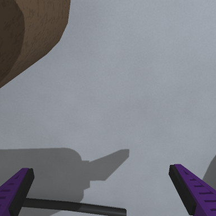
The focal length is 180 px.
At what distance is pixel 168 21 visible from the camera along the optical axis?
10.0cm

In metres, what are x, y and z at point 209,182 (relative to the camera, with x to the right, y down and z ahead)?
(0.080, 0.058, 0.149)

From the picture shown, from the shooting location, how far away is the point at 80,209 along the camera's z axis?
0.146 m

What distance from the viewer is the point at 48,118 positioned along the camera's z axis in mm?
119

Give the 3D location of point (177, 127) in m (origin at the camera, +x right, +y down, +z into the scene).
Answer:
(0.047, 0.013, 0.127)

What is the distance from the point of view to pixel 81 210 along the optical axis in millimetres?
146

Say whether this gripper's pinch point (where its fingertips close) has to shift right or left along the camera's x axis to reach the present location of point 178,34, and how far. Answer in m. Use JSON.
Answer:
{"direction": "right", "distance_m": 0.042}

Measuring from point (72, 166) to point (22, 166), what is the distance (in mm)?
37

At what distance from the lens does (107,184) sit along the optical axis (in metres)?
0.145

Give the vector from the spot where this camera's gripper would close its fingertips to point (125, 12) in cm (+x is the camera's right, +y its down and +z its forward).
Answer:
(1.3, -8.4, -0.3)

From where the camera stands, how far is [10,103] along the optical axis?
0.374 feet

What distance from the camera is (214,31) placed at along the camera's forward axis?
0.104 meters

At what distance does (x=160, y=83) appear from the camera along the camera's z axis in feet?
0.375

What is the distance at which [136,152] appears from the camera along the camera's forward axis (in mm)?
134

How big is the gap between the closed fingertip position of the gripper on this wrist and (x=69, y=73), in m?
0.059

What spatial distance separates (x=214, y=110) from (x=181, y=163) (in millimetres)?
45

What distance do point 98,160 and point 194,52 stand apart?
0.094 metres

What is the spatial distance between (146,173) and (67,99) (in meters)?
0.082

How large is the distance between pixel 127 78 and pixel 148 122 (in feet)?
0.111

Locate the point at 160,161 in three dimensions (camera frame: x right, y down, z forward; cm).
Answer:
(3.9, 4.0, 13.8)
